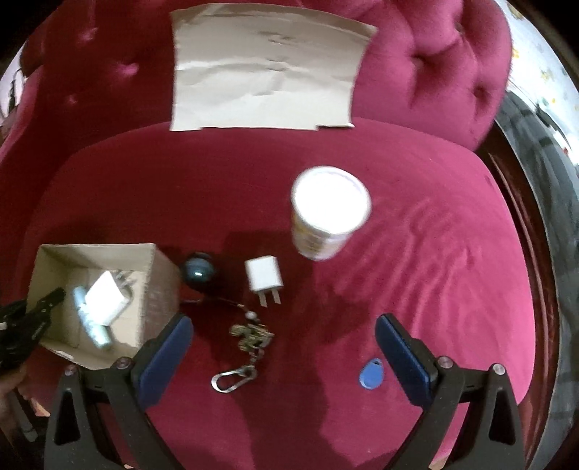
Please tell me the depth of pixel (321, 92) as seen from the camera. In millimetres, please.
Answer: I'd estimate 310 mm.
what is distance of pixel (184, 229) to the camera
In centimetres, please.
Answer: 24.4 cm from the camera.
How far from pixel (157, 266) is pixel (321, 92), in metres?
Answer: About 0.364 m apart.
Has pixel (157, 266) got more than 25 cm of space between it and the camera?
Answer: Nope
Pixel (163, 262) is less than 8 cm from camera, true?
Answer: Nope
